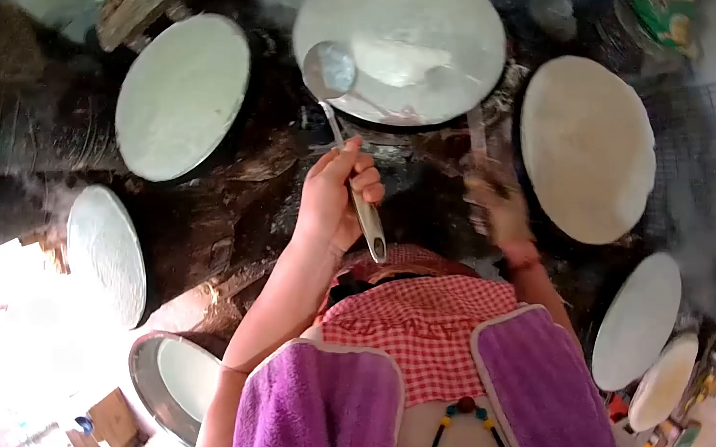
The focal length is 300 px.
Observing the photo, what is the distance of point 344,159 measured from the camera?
30.6 cm

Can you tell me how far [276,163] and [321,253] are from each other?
625mm

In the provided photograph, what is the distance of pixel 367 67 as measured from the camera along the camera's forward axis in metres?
0.443

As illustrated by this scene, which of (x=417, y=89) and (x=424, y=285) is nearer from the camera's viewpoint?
(x=424, y=285)

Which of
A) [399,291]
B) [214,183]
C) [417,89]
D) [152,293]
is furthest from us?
[214,183]

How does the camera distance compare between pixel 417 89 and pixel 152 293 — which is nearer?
pixel 417 89

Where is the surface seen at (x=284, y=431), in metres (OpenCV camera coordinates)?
(-0.046, 0.129, 0.148)

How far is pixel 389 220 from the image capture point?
123.2cm

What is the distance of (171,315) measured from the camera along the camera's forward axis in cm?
149.3

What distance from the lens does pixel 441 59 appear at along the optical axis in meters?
0.430

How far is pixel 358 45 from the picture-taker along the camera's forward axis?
0.437m

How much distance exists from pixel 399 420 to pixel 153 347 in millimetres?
1044

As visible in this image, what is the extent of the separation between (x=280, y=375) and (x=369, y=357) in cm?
7.0

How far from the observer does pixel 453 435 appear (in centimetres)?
16.2

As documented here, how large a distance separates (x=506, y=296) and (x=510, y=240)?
0.111 m

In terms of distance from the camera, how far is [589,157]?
424 mm

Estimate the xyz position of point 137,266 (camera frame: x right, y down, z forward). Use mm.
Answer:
(-502, 100, 536)

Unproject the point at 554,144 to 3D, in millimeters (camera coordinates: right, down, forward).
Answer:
(350, -140, 436)

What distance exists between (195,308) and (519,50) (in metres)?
2.150

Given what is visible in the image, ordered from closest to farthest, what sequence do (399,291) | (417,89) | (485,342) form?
(485,342), (399,291), (417,89)

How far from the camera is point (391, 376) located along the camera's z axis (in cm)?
20.2

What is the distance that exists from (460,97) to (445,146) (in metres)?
0.503
